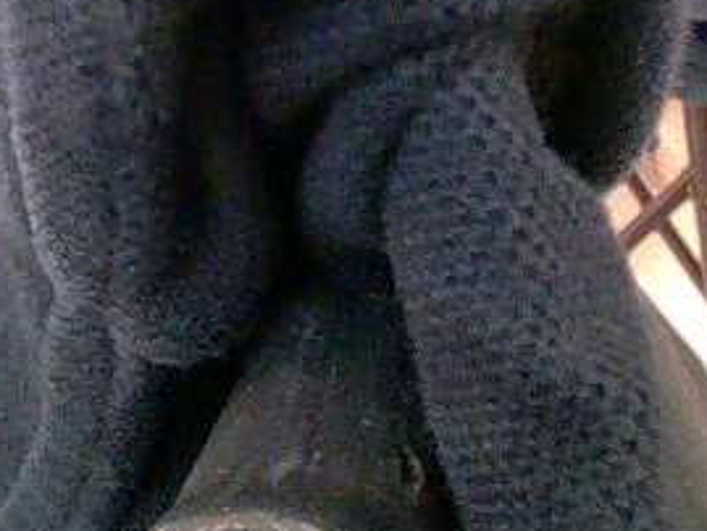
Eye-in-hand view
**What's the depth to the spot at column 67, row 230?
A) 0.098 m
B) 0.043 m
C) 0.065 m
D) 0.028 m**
C

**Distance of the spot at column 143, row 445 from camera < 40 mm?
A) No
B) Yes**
A

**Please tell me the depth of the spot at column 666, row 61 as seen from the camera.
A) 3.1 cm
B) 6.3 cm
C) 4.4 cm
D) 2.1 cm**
B

